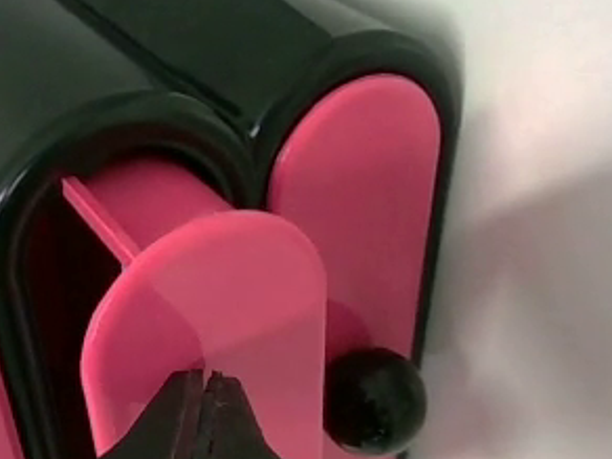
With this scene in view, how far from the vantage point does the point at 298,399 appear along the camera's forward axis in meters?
0.167

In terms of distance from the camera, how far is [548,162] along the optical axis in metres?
0.189

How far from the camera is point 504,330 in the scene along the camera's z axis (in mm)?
220

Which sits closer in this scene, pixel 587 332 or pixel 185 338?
pixel 185 338

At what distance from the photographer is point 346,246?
0.202m

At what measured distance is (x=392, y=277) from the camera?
0.220 metres

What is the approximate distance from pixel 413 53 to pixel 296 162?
1.44 inches

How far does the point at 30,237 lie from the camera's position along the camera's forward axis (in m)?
0.152

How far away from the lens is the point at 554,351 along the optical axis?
0.205m

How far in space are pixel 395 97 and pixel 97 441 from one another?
0.323 feet

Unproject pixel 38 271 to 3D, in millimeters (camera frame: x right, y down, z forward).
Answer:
(-52, 8, 157)

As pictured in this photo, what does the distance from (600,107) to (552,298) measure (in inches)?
1.95

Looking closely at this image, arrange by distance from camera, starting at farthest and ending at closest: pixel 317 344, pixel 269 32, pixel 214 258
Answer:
1. pixel 269 32
2. pixel 317 344
3. pixel 214 258

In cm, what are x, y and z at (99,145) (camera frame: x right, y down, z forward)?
(-3.9, -1.6, 15.3)

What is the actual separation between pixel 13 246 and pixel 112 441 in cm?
4.1

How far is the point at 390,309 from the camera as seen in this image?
22.6 centimetres

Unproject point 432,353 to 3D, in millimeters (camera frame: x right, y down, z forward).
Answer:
(38, 38, 251)

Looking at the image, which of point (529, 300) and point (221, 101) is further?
point (529, 300)

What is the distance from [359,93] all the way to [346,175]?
0.020m

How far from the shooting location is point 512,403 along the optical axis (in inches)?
8.87

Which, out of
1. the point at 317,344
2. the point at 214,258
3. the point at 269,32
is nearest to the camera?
the point at 214,258

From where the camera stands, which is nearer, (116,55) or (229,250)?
(229,250)

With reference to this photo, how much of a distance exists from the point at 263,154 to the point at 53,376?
0.064 metres
